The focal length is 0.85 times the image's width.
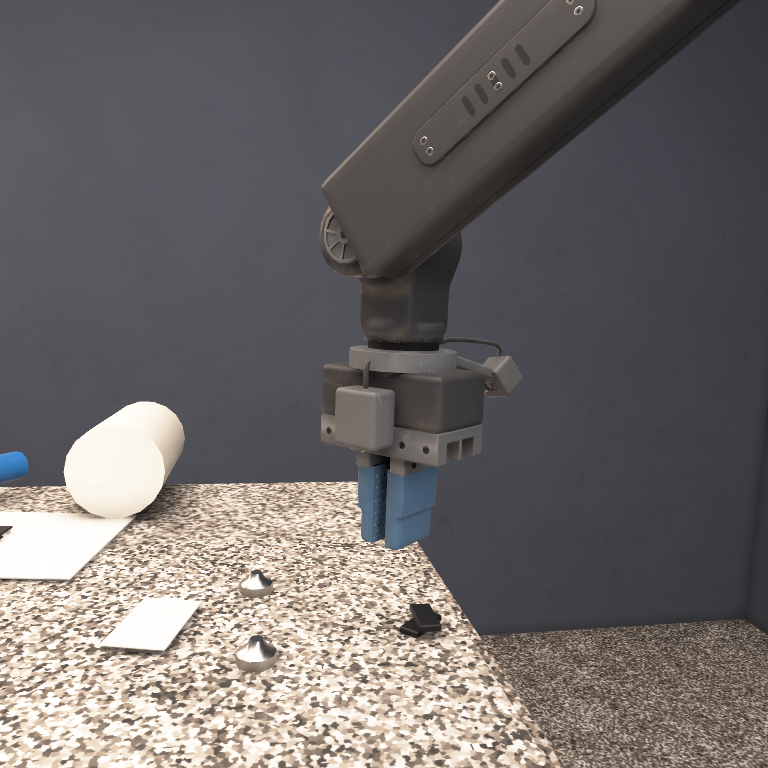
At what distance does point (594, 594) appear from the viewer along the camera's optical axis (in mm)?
2170

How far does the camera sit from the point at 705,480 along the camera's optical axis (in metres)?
2.19

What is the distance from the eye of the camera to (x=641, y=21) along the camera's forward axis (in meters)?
0.27

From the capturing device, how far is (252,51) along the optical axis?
1762 millimetres

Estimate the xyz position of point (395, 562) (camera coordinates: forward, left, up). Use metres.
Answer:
(0.680, -0.012, -0.184)

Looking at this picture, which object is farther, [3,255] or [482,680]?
[3,255]

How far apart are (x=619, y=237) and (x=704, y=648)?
51.75 inches

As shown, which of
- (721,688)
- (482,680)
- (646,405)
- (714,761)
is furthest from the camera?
(646,405)

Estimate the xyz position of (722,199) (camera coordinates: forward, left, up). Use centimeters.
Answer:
(207.5, -106.1, 57.9)

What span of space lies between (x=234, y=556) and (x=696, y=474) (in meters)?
1.92

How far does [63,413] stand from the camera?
5.869 feet

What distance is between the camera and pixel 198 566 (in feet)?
2.14

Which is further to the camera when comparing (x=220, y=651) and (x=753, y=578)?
(x=753, y=578)

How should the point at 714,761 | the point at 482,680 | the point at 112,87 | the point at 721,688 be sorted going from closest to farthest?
the point at 482,680
the point at 714,761
the point at 112,87
the point at 721,688

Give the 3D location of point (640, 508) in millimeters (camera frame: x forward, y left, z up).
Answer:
(2161, -838, -407)

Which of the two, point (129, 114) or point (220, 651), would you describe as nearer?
point (220, 651)

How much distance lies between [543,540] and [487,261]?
2.946 feet

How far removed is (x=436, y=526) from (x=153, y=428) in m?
1.35

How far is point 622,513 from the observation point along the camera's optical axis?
7.057 ft

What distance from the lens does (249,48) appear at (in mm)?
1759

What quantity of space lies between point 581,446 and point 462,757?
1797 millimetres

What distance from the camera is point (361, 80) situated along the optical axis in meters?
1.82

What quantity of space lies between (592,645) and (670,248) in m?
1.27
